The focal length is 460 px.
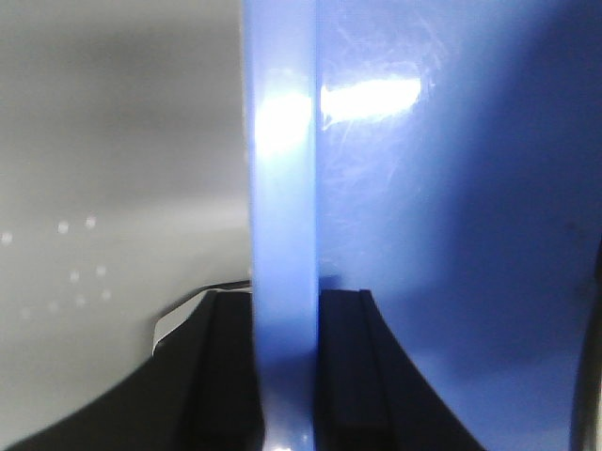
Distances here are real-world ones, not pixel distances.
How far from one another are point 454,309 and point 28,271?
3.459ft

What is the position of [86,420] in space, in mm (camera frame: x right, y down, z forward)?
(-28, 30, 65)

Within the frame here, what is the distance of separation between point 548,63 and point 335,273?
9.1 cm

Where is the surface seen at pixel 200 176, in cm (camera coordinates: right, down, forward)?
(-19.4, -6.2, 100.6)

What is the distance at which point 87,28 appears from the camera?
933 mm

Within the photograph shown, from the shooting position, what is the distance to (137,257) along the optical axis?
3.313 feet

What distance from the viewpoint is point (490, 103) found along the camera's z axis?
0.140 meters

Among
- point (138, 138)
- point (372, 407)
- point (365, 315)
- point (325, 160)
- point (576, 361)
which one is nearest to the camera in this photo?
point (372, 407)

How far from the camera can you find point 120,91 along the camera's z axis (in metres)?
0.937

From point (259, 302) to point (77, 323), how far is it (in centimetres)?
107.8

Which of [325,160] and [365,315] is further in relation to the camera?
[325,160]

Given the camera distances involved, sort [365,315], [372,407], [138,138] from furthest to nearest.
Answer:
[138,138] > [365,315] > [372,407]

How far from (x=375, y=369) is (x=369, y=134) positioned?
7.6 cm

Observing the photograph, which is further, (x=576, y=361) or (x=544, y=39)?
(x=576, y=361)

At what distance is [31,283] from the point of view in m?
1.009

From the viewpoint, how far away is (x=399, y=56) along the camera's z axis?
0.132 m

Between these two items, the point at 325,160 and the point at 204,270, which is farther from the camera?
the point at 204,270

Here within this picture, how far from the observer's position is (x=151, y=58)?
3.034 feet

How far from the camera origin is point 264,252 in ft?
0.273

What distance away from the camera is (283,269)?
3.34 inches

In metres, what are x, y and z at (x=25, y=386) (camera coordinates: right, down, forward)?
(-0.601, 0.414, 1.063)

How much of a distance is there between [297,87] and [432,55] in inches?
2.89

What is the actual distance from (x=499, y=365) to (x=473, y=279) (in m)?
0.036
